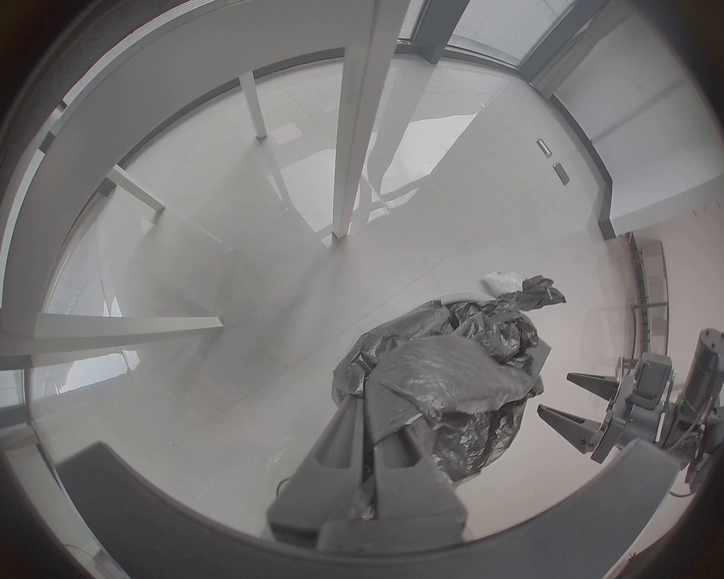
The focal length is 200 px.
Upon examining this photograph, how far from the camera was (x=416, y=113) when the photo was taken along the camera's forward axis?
50.0cm

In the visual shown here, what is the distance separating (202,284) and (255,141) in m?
0.39

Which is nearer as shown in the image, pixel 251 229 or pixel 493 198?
pixel 251 229

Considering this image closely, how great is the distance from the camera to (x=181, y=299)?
1.119 ft

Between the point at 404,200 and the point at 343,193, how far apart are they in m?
0.26

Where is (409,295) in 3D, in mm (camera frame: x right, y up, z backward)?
(107, -10, -427)

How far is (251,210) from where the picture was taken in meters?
0.39

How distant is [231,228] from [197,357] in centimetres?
29.4

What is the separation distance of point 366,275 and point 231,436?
1.591 ft

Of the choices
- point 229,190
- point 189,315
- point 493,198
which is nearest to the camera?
point 189,315

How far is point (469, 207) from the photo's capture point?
485mm

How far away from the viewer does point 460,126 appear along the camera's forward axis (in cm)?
53.0

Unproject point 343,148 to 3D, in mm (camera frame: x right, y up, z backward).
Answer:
(-18, 146, -173)

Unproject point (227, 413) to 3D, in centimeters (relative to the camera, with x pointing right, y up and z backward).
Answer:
(-29.6, -27.0, -33.4)

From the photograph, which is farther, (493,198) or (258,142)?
(493,198)

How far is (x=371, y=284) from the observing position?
41.6cm

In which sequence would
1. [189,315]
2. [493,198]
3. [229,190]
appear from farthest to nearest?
1. [493,198]
2. [229,190]
3. [189,315]

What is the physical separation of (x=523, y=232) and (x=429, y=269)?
410 mm

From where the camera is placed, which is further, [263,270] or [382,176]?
[382,176]

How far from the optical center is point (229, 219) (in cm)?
37.6

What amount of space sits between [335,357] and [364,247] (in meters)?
0.24

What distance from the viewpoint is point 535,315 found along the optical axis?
0.49 m

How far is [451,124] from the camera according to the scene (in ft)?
1.71
